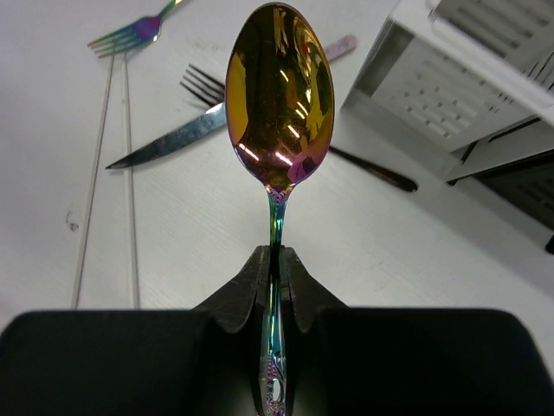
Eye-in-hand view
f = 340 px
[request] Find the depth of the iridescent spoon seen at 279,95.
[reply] approximately 114 mm
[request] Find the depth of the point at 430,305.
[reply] approximately 275 mm
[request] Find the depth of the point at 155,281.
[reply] approximately 277 mm
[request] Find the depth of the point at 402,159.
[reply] approximately 282 mm
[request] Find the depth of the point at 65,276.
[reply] approximately 277 mm
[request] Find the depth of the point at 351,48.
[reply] approximately 284 mm
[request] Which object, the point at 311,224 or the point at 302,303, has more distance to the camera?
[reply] the point at 311,224
